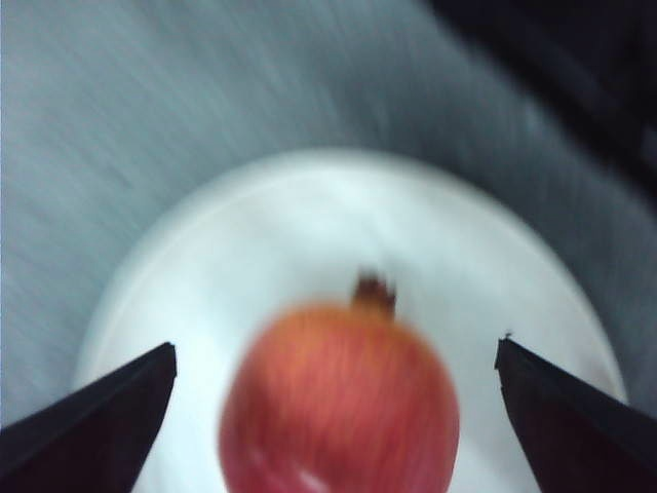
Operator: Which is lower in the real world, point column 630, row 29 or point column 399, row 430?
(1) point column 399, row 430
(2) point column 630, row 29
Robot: (2) point column 630, row 29
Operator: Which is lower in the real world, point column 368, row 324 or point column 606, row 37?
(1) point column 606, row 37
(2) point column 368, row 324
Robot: (1) point column 606, row 37
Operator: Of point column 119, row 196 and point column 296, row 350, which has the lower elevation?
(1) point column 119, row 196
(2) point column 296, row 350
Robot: (1) point column 119, row 196
